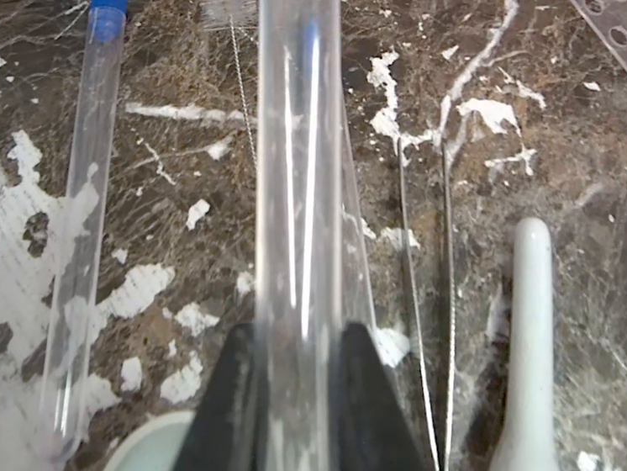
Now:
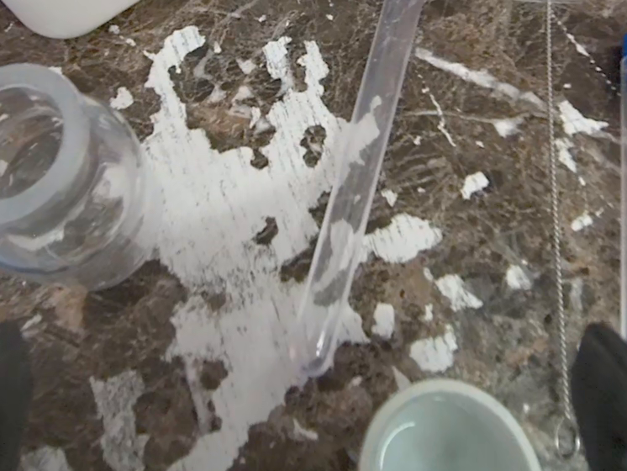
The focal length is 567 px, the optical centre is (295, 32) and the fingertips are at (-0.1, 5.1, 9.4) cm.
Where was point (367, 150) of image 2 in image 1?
[90, 220]
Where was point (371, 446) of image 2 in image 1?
out of view
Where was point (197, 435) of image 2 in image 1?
out of view
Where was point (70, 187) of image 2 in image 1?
out of view
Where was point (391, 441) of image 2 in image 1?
out of view
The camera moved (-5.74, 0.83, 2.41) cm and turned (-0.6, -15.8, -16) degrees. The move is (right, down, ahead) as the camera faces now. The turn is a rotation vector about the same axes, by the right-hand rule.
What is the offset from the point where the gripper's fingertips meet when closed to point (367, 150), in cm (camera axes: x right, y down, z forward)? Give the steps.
Same point in image 1: (90, 220)
Lens distortion: small
With the camera's turn undone = (90, 220) rotated by (0.6, 15.8, 16) degrees = (214, 163)
Shift in x = 214 - 367 = -153 px
Pixels from centre = 214 - 295 = -81 px
Depth = (focal length * move right - pixels from centre * move ahead) / shift = (567 * (-5.74) - (-81) * 2.41) / (-153) = (-3254.58 - (-195.21)) / (-153) = -3059.37 / (-153) = 20.0 cm
Right of the camera ≈ 2.5 cm
Down from the camera ≈ 3.9 cm
Offset = (right, down, depth) - fingertips = (2.5, 3.9, 20.0) - (-0.1, 5.1, 9.4) = (2.6, -1.2, 10.6) cm
Would closing now pinch that exact spot? no
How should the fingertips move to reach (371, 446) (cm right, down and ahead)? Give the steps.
Same point in image 1: out of view, so can't triangulate
Estimated depth ≈ 13.6 cm
Right of the camera ≈ 1.8 cm
Down from the camera ≈ 9.3 cm
Offset = (right, down, depth) - fingertips = (1.8, 9.3, 13.6) - (-0.1, 5.1, 9.4) = (1.9, 4.2, 4.2) cm
Would closing now pinch that exact spot? no
